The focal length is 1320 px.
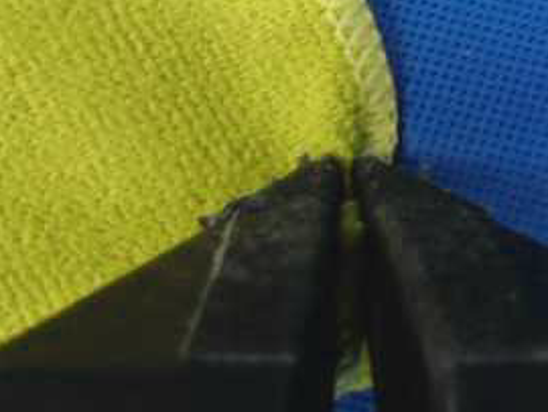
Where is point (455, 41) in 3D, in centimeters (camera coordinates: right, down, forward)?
(2.3, -2.1, 16.5)

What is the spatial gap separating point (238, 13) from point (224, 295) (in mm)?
66

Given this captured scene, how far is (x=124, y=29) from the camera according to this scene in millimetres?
161

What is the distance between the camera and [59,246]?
0.159 meters

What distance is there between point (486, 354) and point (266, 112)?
0.075 meters

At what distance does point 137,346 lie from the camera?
3.63 inches

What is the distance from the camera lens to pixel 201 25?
0.162 metres

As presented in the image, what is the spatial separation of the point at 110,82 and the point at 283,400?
82 mm

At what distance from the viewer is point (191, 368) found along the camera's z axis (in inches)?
3.47

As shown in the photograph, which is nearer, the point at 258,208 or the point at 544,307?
the point at 544,307

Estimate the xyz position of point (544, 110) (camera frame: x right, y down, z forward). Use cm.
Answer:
(3.4, -1.2, 16.4)

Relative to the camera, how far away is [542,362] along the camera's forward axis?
0.290 ft

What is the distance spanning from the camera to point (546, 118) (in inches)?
6.47

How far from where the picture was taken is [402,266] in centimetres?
11.3

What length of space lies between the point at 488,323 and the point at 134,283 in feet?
0.095

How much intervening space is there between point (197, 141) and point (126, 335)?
0.068 meters

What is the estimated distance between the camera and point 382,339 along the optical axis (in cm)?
12.8

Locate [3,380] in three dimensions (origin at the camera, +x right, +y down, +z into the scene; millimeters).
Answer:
(-17, 11, 85)
